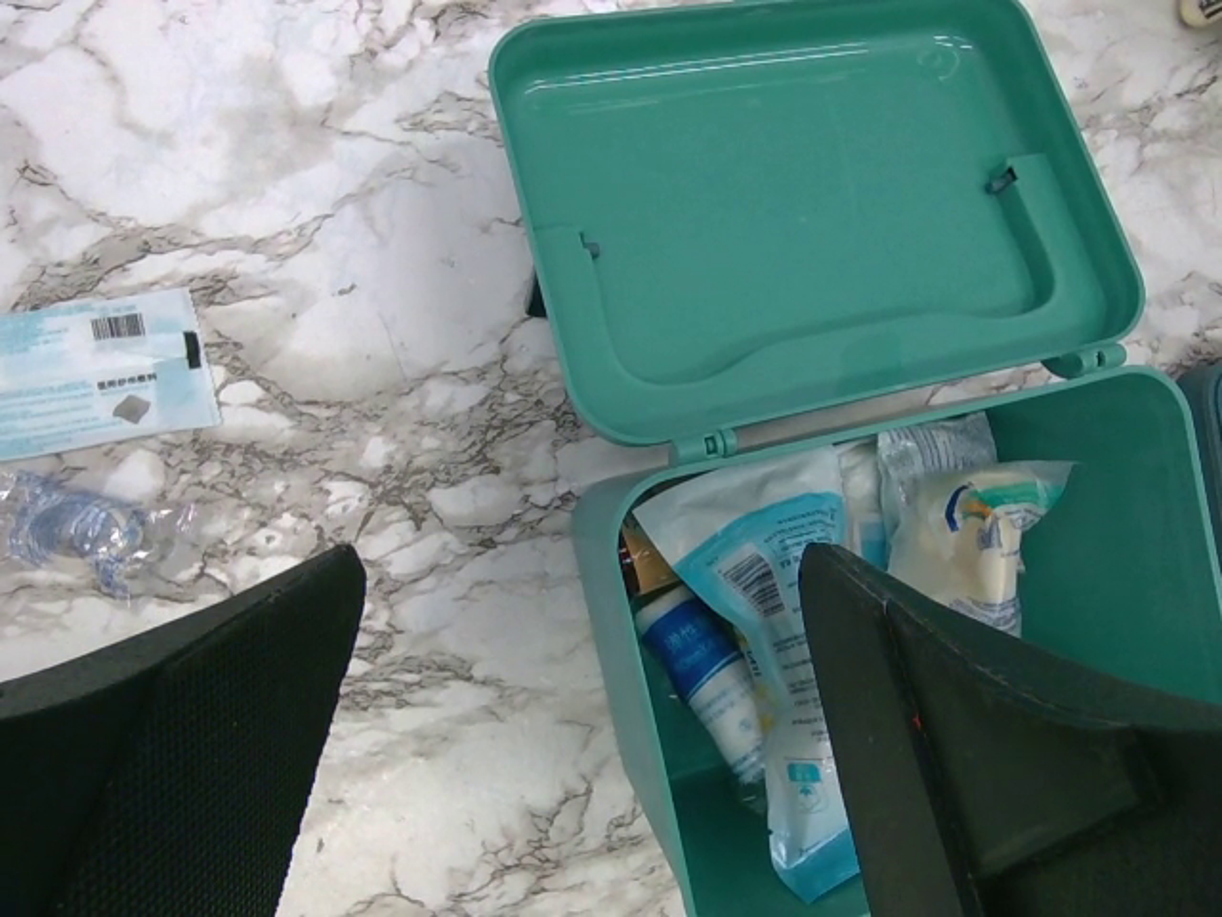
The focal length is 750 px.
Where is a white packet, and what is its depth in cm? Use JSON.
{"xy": [965, 520], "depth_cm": 27.6}
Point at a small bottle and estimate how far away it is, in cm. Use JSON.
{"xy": [676, 625], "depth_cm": 31.9}
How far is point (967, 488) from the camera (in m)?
0.279
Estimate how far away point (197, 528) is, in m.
0.315
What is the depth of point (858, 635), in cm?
11.6
